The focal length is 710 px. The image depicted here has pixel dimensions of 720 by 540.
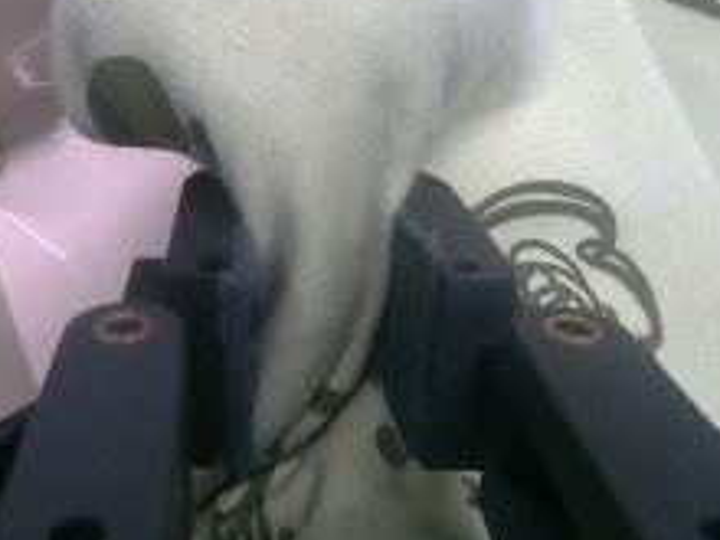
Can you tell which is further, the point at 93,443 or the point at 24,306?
the point at 24,306

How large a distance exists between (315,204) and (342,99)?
0.014 m

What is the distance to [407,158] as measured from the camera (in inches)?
4.12

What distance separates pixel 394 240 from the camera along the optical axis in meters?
0.102

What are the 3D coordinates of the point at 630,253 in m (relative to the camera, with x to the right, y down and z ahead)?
(0.045, -0.003, 0.127)

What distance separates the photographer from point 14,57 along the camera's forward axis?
0.545 ft

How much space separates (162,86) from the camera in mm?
92

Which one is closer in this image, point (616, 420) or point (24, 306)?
point (616, 420)

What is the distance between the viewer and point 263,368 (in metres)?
0.100

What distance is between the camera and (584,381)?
0.075 metres

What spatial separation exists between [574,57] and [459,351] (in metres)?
0.071

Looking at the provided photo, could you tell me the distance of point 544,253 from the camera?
12.2 centimetres

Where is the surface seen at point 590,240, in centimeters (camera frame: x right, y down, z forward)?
(3.8, -0.5, 12.5)

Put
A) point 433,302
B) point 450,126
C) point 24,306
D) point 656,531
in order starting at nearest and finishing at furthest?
point 656,531, point 433,302, point 450,126, point 24,306

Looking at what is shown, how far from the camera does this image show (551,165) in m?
0.128

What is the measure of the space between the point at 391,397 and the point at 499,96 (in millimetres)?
56

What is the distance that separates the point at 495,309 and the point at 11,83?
5.71 inches

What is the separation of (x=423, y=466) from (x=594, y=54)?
3.31 inches

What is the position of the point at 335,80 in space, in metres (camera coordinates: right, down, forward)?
(-0.003, -0.025, 0.094)

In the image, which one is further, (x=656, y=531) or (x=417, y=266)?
(x=417, y=266)

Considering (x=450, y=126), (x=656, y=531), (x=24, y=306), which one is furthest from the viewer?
(x=24, y=306)

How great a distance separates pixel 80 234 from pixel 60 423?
0.134 m

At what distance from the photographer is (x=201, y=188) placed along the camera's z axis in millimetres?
105
